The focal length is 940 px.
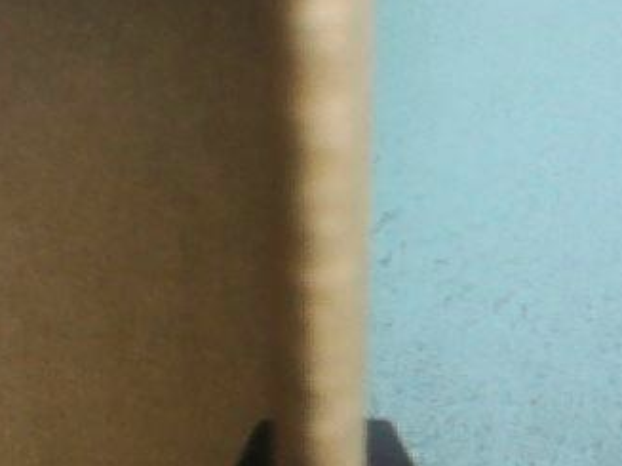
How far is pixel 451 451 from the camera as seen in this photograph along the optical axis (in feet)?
1.188

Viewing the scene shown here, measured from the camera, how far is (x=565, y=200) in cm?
40.7

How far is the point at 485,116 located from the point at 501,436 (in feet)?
0.478

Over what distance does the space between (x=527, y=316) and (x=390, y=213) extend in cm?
7.2

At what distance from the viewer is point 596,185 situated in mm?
409

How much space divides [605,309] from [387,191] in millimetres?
104

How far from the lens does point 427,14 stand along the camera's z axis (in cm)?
45.2

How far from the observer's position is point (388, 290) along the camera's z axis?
0.392 metres

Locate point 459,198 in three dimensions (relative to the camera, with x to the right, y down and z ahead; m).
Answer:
(0.065, -0.015, 0.409)

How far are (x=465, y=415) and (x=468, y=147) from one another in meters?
0.122

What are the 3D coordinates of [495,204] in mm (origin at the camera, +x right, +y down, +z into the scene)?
(80, -12, 407)

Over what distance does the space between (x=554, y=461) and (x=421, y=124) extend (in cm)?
15.8

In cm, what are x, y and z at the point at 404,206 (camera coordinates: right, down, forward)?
(4.1, -1.2, 40.8)

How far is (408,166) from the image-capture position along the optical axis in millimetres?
416

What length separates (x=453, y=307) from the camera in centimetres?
38.8

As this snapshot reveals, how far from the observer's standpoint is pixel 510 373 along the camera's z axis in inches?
14.75

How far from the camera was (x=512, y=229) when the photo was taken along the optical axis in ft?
1.318
